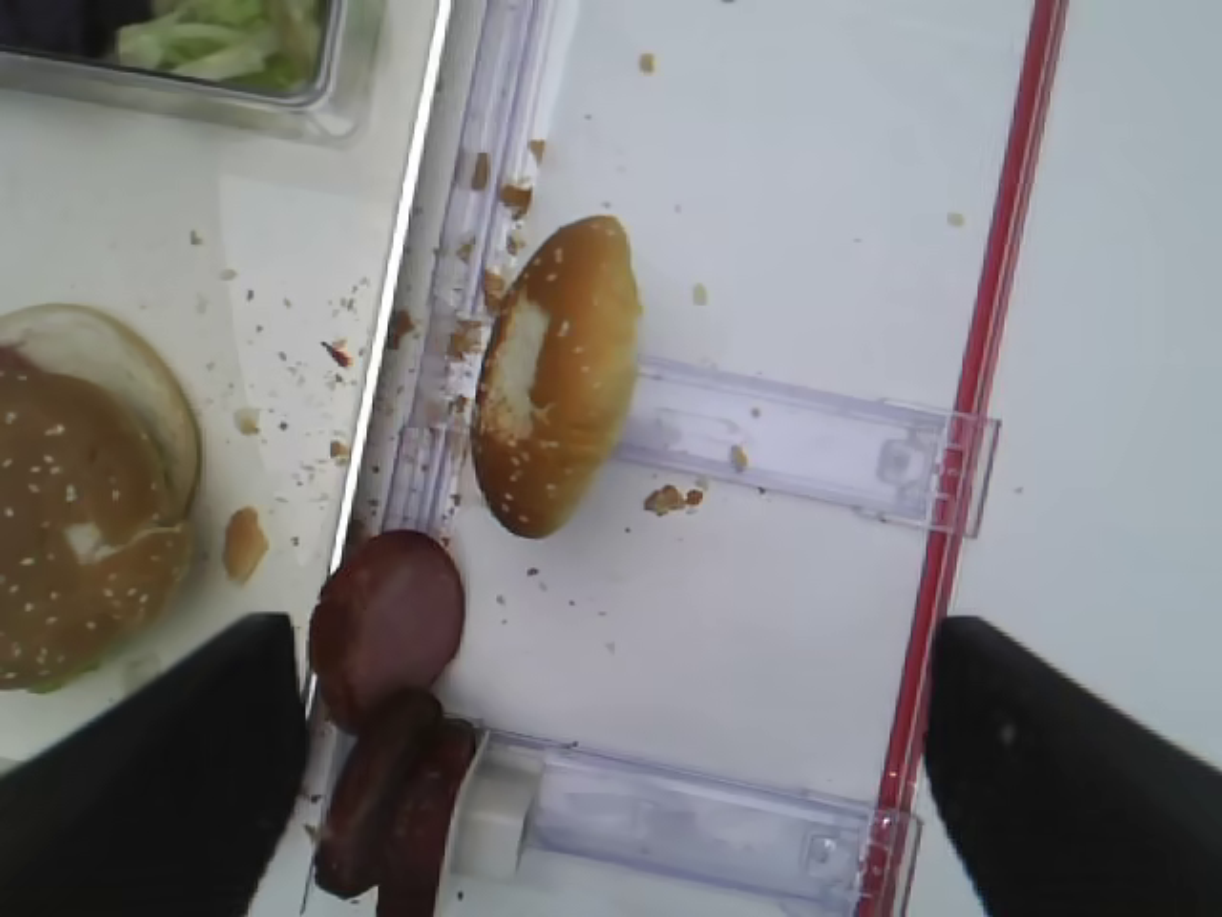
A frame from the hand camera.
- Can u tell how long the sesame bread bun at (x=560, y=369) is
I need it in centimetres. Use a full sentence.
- In real life, the sesame bread bun at (x=560, y=369) is about 8.3 centimeters long.
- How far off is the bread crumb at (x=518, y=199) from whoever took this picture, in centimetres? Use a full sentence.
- The distance between the lens and the bread crumb at (x=518, y=199) is 30.1 centimeters.
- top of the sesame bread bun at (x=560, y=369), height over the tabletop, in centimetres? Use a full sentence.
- The top of the sesame bread bun at (x=560, y=369) is 8.4 centimeters above the tabletop.
